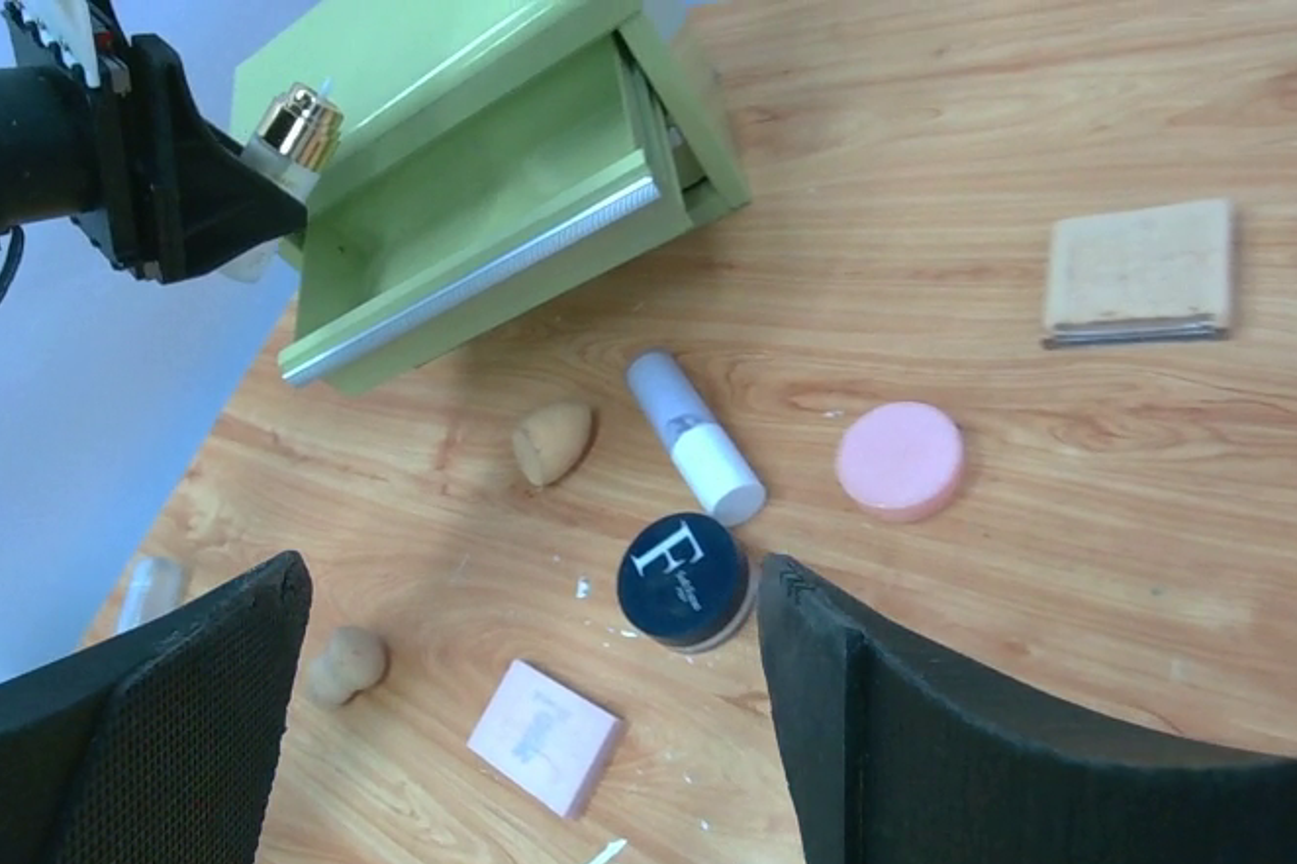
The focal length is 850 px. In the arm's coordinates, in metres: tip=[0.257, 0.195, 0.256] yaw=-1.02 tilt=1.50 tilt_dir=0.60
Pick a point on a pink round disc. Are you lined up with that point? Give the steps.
Pink round disc: at (902, 441)
Going straight down, the gripper lands at: (886, 836)
Error right in the image ≈ 0.046 m
Error up in the image ≈ 0.157 m
Image right, in the arm's axes = (cos(yaw), sin(yaw)) = (cos(-1.02), sin(-1.02)) = (0.523, -0.852)
Image up, in the arm's axes = (-sin(yaw), cos(yaw)) = (0.852, 0.523)
Move = error right × image right + error up × image up = 0.046 × (0.523, -0.852) + 0.157 × (0.852, 0.523) = (0.158, 0.043) m
Goal = tip + move = (0.257, 0.195) + (0.158, 0.043) = (0.415, 0.238) m
Length of the move = √(0.158² + 0.043²) = 0.164 m
Lined up (within 0.02 m)? 0.164 ≥ 0.02, so no
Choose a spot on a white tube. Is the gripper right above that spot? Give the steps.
White tube: at (712, 465)
Going straight down, the gripper lands at: (886, 836)
Error right in the image ≈ -0.040 m
Error up in the image ≈ 0.169 m
Image right, in the arm's axes = (cos(yaw), sin(yaw)) = (cos(-1.02), sin(-1.02)) = (0.523, -0.852)
Image up, in the arm's axes = (-sin(yaw), cos(yaw)) = (0.852, 0.523)
Move = error right × image right + error up × image up = -0.040 × (0.523, -0.852) + 0.169 × (0.852, 0.523) = (0.123, 0.122) m
Goal = tip + move = (0.257, 0.195) + (0.123, 0.122) = (0.380, 0.317) m
Length of the move = √(0.123² + 0.122²) = 0.173 m
Lined up (within 0.02 m)? 0.173 ≥ 0.02, so no
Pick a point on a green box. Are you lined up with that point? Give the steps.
Green box: at (537, 155)
Going straight down, the gripper lands at: (886, 836)
Error right in the image ≈ -0.107 m
Error up in the image ≈ 0.391 m
Image right, in the arm's axes = (cos(yaw), sin(yaw)) = (cos(-1.02), sin(-1.02)) = (0.523, -0.852)
Image up, in the arm's axes = (-sin(yaw), cos(yaw)) = (0.852, 0.523)
Move = error right × image right + error up × image up = -0.107 × (0.523, -0.852) + 0.391 × (0.852, 0.523) = (0.277, 0.296) m
Goal = tip + move = (0.257, 0.195) + (0.277, 0.296) = (0.534, 0.491) m
Length of the move = √(0.277² + 0.296²) = 0.405 m
Lined up (within 0.02 m)? 0.405 ≥ 0.02, so no
